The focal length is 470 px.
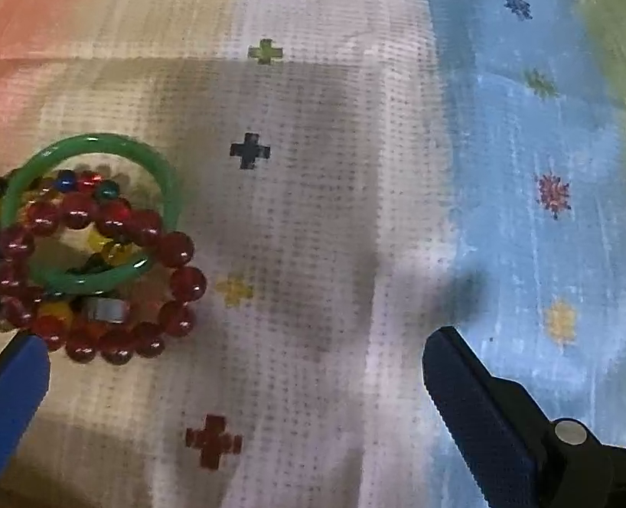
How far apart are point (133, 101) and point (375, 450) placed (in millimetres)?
176

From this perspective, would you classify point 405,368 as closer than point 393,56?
Yes

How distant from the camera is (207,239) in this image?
17.7cm

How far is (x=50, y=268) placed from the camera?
163mm

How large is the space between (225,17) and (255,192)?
9.8cm

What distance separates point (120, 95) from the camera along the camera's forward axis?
7.57 inches

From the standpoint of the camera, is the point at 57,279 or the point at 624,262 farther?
the point at 624,262

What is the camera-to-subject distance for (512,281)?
183 mm

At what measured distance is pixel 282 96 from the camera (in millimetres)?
197

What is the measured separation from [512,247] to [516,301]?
23mm

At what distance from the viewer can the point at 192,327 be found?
16.3 centimetres

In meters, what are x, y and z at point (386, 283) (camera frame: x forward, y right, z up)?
(0.177, 0.028, -0.011)

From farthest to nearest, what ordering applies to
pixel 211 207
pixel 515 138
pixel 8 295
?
1. pixel 515 138
2. pixel 211 207
3. pixel 8 295

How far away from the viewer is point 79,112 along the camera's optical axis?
0.618 feet

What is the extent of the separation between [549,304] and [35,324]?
0.673 ft

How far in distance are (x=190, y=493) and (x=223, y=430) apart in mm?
27

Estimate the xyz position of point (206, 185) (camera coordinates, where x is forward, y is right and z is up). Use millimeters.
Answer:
(183, -42, 27)

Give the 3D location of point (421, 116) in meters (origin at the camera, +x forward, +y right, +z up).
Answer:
(0.200, 0.049, 0.060)

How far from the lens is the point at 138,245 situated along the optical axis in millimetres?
164

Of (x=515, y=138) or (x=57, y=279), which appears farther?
(x=515, y=138)

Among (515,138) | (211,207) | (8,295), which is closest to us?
(8,295)

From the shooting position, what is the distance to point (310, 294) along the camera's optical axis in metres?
0.17

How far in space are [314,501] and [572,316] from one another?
13.0cm
